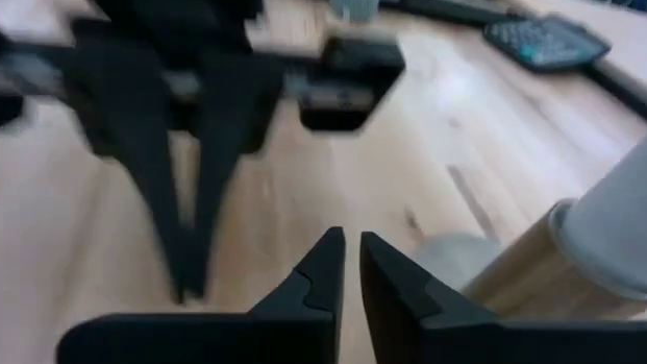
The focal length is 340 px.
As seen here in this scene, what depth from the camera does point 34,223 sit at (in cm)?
15.3

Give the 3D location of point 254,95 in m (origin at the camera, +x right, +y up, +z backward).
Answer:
(-0.025, 0.031, -0.120)

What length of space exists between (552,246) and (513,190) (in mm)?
163

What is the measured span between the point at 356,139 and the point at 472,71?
0.238 metres

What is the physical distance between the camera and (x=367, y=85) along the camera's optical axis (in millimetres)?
158

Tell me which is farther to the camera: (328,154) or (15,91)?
(328,154)

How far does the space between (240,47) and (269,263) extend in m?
0.101

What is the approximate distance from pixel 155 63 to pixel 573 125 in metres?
0.426

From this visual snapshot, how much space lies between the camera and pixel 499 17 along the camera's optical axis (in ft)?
1.834

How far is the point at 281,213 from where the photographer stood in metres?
0.191

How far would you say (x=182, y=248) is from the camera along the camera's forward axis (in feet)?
0.325

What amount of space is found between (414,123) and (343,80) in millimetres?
154

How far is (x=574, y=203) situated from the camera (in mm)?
116

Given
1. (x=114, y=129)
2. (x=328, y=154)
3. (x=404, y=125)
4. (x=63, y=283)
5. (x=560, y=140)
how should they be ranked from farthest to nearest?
(x=560, y=140), (x=404, y=125), (x=328, y=154), (x=63, y=283), (x=114, y=129)

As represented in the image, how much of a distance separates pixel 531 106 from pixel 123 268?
0.418 meters

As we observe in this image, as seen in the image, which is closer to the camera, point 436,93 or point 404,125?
point 404,125

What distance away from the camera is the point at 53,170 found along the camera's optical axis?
0.576 feet

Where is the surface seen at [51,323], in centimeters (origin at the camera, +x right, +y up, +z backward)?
(-10.6, -5.5, -12.8)

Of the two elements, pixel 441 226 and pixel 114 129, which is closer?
pixel 114 129

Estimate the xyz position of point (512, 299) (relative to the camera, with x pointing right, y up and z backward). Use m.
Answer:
(0.073, -0.045, -0.129)

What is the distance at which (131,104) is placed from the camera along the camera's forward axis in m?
0.104

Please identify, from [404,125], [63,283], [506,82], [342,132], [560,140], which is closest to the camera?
[63,283]

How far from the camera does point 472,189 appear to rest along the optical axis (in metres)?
0.247
